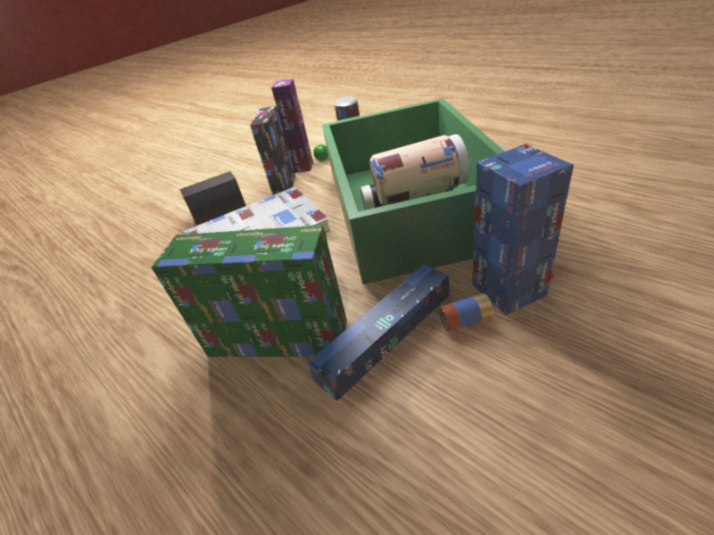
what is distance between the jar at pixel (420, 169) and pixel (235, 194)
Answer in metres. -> 0.411 metres
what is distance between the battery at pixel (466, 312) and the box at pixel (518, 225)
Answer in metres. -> 0.128 metres
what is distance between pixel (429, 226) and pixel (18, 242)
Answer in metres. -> 0.927 metres
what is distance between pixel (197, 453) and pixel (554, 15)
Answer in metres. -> 2.128 metres
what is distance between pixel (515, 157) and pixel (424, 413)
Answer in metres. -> 0.302 metres
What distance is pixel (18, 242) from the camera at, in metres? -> 0.904 metres
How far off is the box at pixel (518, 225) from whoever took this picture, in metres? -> 0.435 metres
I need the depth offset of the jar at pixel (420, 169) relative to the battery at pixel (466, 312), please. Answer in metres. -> 0.121 metres
